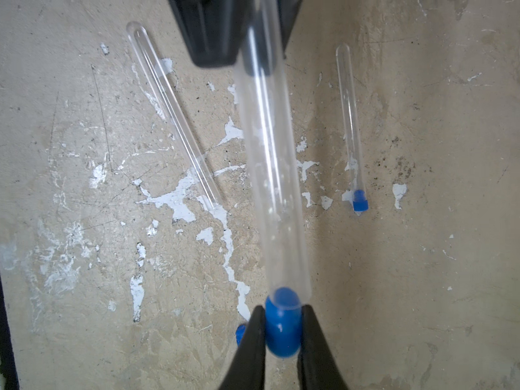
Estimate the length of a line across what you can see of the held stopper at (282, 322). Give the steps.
Real size ≈ 1.3 cm
Edges: (266, 322), (301, 322)
Apparent size = 301 − 266 = 35 px
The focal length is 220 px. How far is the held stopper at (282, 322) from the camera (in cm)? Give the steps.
Depth = focal length × real size ÷ apparent size = 220 × 1.3 ÷ 35 = 8.2 cm
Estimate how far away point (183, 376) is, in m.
0.218
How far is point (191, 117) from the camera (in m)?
0.195
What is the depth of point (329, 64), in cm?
22.4
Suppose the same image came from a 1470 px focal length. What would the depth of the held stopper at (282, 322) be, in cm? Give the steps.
Depth = focal length × real size ÷ apparent size = 1470 × 1.3 ÷ 35 = 54.6 cm
